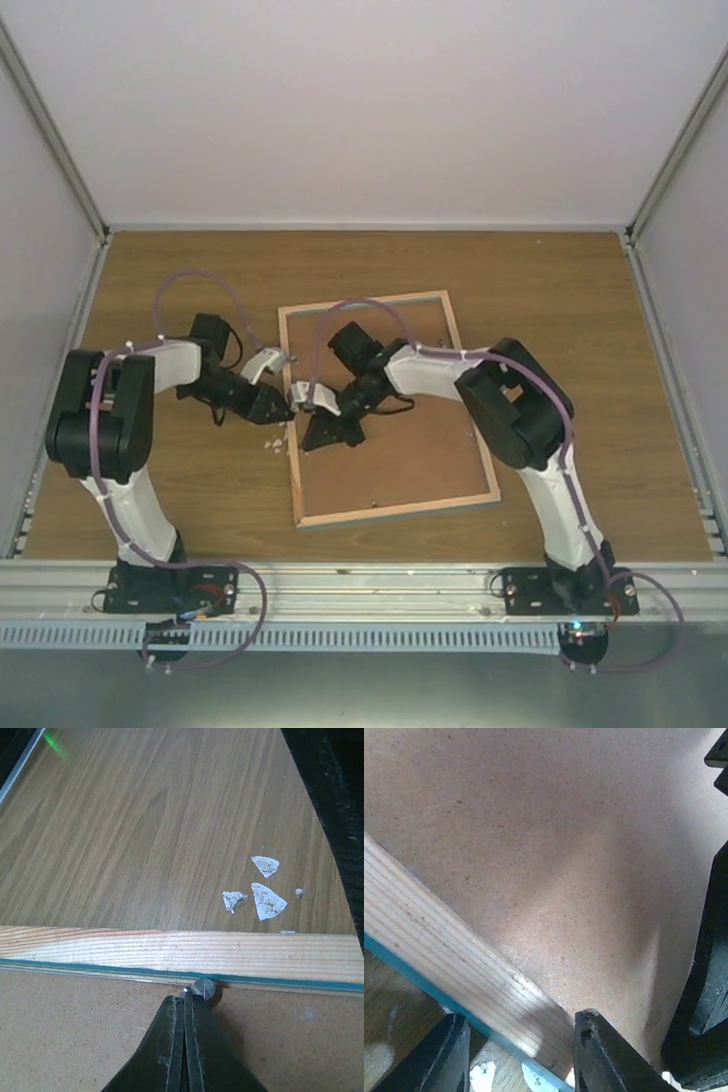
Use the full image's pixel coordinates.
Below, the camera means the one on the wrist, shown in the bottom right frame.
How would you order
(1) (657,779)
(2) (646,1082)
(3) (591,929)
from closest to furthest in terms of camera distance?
1. (2) (646,1082)
2. (3) (591,929)
3. (1) (657,779)

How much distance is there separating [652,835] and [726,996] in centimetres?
6.6

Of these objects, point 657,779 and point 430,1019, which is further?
point 657,779

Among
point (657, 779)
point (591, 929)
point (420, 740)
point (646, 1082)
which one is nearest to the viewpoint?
point (646, 1082)

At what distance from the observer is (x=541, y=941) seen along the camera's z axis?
114 millimetres

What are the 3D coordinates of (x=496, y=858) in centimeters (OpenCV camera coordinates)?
(-1.4, -1.4, 10.4)

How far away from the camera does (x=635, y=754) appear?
0.15 metres

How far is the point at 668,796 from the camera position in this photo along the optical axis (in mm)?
164

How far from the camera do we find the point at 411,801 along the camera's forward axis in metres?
0.09

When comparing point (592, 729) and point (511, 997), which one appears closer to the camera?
point (511, 997)

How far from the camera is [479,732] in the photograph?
10.1 cm

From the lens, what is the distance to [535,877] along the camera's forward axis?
0.11 meters

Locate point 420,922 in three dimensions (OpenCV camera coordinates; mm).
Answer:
(-28, 3, 82)

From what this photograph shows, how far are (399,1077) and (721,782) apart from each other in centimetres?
10.8

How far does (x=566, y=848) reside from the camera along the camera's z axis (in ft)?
0.40

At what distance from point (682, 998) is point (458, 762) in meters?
0.11

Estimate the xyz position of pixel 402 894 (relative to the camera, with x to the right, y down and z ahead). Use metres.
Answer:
(-0.031, -0.003, 0.080)

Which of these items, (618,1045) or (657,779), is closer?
(618,1045)

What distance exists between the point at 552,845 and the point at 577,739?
0.04m

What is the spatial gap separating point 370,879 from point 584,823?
77 mm

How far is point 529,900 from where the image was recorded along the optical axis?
0.366ft

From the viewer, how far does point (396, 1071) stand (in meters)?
0.06

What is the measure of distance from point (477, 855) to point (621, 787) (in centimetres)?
7.1
